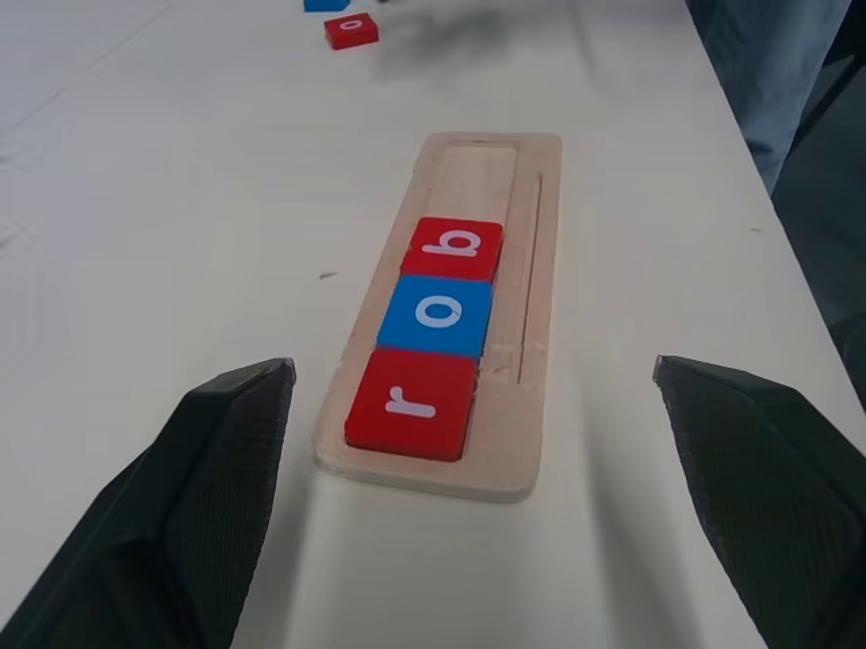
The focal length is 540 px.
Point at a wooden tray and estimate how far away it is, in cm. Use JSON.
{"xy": [479, 176], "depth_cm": 21.6}
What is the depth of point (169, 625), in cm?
6.1
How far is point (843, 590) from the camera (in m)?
0.060
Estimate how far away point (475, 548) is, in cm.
12.5
